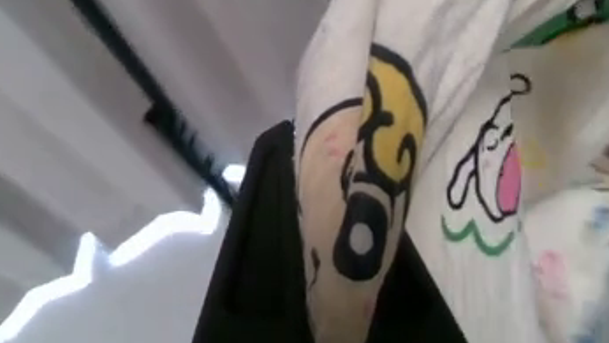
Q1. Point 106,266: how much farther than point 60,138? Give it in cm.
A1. approx. 30.3cm

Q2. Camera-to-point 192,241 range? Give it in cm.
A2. approx. 135.5cm

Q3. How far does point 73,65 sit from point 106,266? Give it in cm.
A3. approx. 56.8cm

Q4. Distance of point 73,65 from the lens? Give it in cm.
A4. approx. 99.1cm

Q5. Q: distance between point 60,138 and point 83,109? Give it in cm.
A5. approx. 8.2cm

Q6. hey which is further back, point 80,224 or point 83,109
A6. point 80,224

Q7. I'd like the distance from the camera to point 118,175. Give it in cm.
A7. approx. 118.4cm

